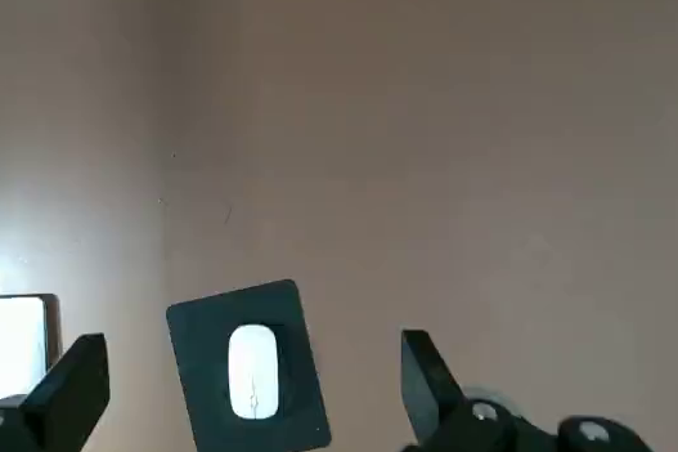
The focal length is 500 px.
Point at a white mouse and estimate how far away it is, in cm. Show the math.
Position in the image: (251, 353)
Edge pixels: (253, 325), (253, 419)
Span in the image = 419 − 325 = 94 px
Actual span ≈ 11.2 cm
Distance = focal length × actual span / span in the image = 500 × 11.2 / 94 = 59.6 cm
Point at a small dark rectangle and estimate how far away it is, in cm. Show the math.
Position in the image: (202, 323)
Edge pixels: (184, 390), (313, 361)
Span in the image = √((313 − 184)² + (390 − 361)²) = 132 px
Actual span ≈ 16.3 cm
Distance = focal length × actual span / span in the image = 500 × 16.3 / 132 = 61.7 cm
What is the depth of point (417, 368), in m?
0.119
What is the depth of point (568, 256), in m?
0.599
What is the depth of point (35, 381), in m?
0.608
